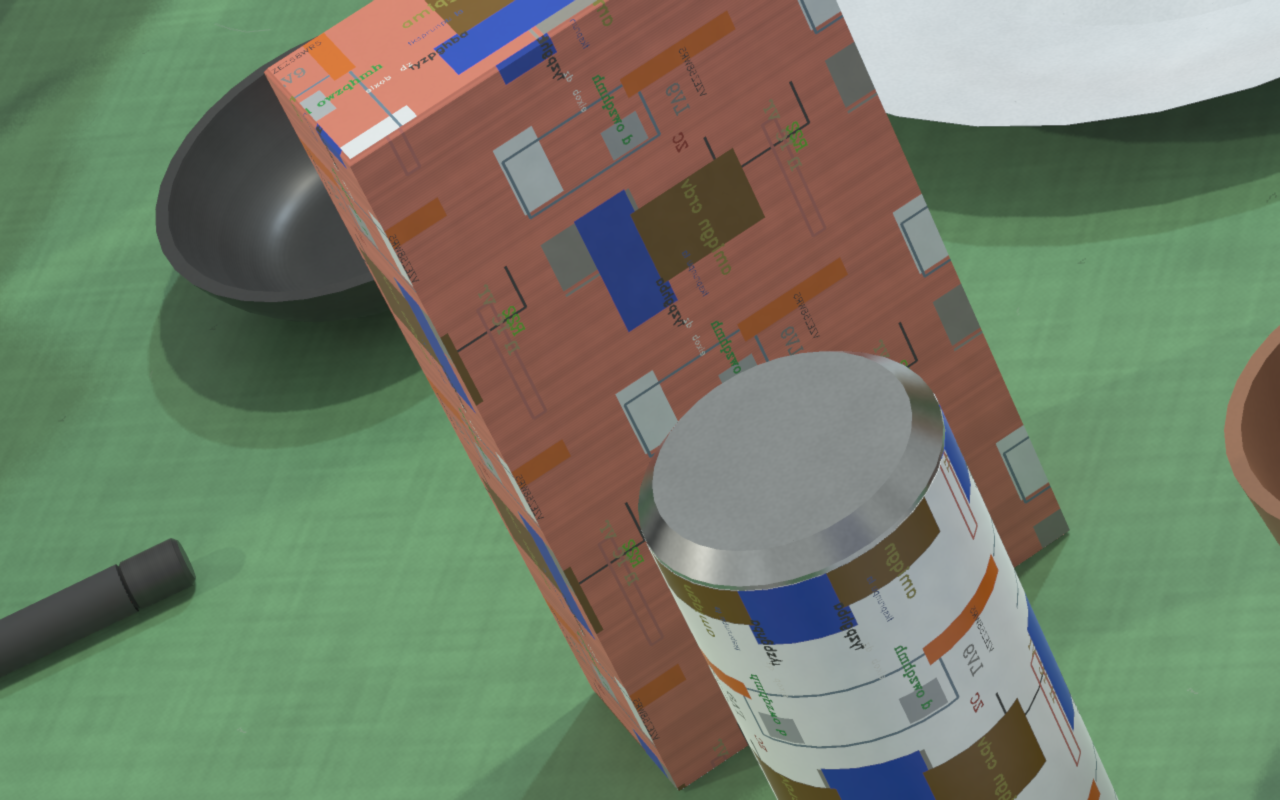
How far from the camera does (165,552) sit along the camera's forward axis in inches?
46.02

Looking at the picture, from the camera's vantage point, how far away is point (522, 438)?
1.022m

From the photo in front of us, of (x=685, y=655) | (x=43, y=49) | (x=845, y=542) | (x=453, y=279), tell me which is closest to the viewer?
(x=845, y=542)

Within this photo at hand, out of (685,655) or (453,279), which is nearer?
(453,279)

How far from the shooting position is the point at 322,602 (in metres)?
1.157

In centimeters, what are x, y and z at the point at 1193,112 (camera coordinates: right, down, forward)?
(11.3, -5.9, 116.9)

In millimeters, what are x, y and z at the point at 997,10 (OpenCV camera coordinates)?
(76, -82, 1208)

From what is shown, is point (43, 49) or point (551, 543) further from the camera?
point (43, 49)

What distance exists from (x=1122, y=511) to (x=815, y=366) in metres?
0.163

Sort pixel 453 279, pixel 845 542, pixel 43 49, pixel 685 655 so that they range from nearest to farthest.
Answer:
pixel 845 542
pixel 453 279
pixel 685 655
pixel 43 49

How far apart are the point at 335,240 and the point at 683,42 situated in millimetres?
251

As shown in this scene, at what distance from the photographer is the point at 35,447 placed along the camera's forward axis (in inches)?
48.30

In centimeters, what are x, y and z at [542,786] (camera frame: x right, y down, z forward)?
(-1.9, 7.4, 109.5)

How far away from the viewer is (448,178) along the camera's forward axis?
0.987 metres

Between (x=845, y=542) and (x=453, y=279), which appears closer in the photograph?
(x=845, y=542)

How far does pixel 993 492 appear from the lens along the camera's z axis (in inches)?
42.48

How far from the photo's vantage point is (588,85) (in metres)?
0.991

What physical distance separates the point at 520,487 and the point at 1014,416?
4.06 inches

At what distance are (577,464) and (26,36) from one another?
35.0 cm

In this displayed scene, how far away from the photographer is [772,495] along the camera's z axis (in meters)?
0.925

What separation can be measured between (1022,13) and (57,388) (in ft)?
0.735

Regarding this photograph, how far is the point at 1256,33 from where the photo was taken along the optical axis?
1.162 m

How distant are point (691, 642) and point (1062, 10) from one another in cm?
20.4
